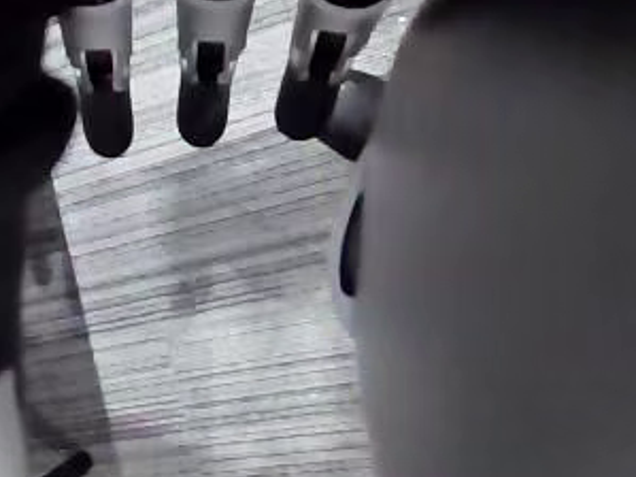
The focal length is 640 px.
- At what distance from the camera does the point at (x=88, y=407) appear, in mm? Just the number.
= 666
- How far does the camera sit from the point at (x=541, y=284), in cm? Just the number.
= 13.7
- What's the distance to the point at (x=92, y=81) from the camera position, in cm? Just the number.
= 13.3
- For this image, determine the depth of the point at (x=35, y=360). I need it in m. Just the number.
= 0.667
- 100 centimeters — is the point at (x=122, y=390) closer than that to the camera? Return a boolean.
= true
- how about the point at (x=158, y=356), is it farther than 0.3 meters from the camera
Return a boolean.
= true
